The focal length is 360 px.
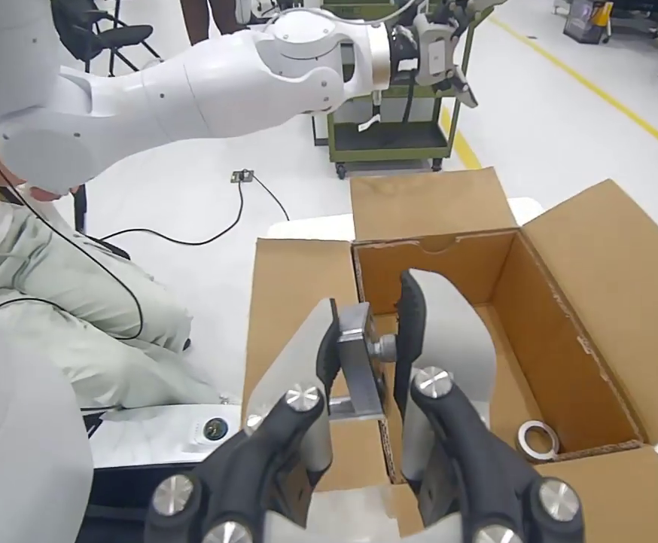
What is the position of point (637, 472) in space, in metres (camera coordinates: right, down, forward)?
(0.246, 0.161, 0.235)

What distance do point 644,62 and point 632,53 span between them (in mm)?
283

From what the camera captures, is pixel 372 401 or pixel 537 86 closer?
pixel 372 401

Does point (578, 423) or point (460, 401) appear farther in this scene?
point (578, 423)

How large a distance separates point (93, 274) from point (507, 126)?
98.16 inches

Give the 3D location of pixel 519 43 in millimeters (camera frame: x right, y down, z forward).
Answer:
(2008, -2465, 3718)

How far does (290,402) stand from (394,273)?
1.439ft

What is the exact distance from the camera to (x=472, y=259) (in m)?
0.50

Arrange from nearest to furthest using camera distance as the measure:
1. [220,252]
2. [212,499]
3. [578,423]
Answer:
1. [212,499]
2. [578,423]
3. [220,252]

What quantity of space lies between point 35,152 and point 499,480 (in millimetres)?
508

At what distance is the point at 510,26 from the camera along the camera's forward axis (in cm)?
413.0

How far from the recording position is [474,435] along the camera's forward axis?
7.0cm

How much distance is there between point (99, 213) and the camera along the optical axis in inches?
74.23

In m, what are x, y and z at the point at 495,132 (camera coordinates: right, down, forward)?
(1.076, -0.923, 2.311)

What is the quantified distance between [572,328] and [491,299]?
0.21m

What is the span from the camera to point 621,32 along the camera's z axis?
13.393ft

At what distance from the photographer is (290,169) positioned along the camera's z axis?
2.16 m

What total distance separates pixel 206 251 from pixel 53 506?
1420 mm

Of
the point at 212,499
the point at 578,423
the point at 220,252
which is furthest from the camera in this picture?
the point at 220,252

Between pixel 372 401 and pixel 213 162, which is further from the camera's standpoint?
pixel 213 162

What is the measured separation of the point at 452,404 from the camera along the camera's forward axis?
0.08 meters

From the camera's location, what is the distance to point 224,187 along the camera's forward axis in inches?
80.17

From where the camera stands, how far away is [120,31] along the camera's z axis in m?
2.88
